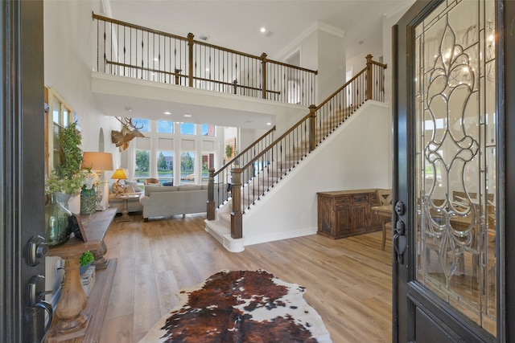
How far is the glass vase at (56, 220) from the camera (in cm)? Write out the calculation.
Endpoints: (53, 193), (53, 246)
True size ~ 38.8 cm
Size in the image = 246 - 193 = 53 px
Focal length ~ 240 px
Depth = focal length * true size / size in the image = 240 * 38.8 / 53 = 175.7 cm
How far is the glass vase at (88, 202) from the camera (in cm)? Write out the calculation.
Endpoints: (84, 186), (84, 215)
True size ~ 34.0 cm
Size in the image = 215 - 186 = 29 px
Depth = focal length * true size / size in the image = 240 * 34.0 / 29 = 281.4 cm
